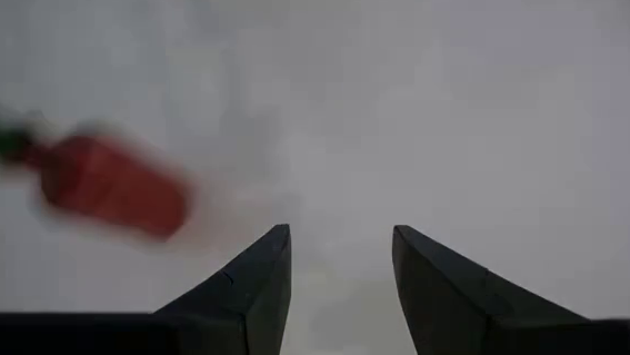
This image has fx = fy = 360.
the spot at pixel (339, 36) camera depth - 12.5 in
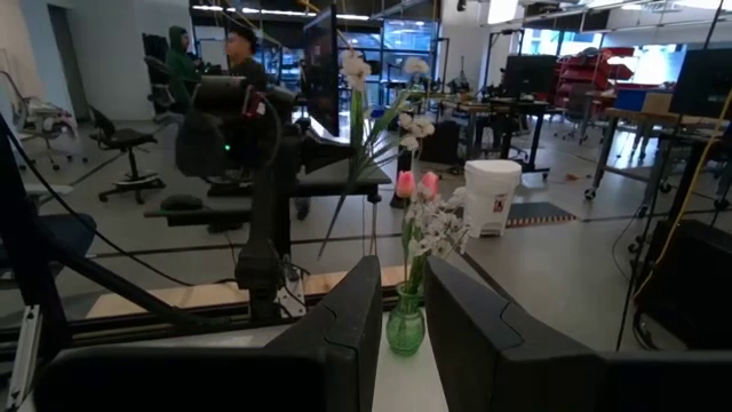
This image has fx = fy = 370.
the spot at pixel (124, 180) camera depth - 141.9 in
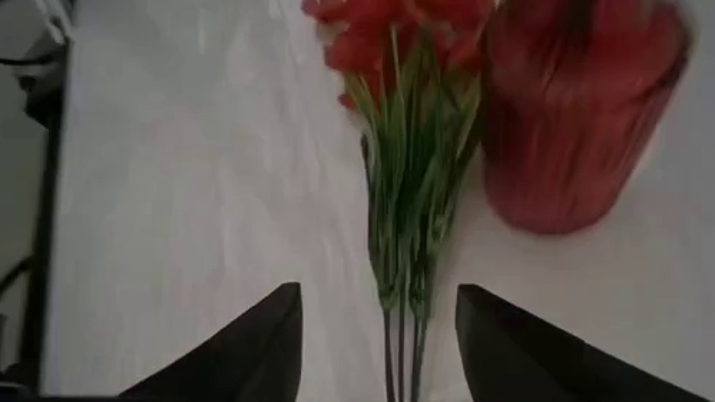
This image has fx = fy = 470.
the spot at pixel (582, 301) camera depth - 7.6 in
